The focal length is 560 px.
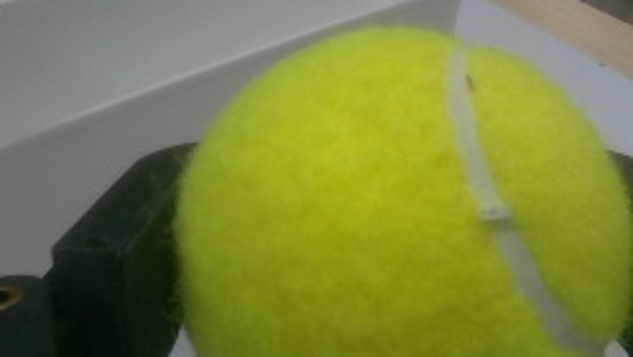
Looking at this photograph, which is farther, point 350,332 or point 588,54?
point 588,54

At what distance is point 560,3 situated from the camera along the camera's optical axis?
17.80 inches

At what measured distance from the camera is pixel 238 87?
205 mm

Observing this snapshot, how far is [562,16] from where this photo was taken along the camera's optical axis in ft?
1.431

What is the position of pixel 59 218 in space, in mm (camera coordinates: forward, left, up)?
(198, 89, -14)

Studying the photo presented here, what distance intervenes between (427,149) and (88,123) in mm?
153

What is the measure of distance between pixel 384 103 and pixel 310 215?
1.3 cm

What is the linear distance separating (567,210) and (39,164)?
0.169 metres

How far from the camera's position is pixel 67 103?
264 millimetres

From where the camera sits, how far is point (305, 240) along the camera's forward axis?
0.172 feet

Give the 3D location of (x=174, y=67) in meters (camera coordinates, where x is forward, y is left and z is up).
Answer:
(0.286, 0.073, 0.058)

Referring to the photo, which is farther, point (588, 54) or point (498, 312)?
point (588, 54)

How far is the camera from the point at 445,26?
0.836ft

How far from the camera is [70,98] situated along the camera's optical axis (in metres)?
0.263

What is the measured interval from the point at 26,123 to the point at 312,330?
247mm

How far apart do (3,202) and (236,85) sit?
0.278 feet

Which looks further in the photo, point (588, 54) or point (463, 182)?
point (588, 54)

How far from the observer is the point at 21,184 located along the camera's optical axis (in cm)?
18.1

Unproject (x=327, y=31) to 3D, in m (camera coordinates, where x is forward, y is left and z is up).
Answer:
(0.213, -0.005, 0.057)

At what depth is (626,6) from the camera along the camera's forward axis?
1723 mm
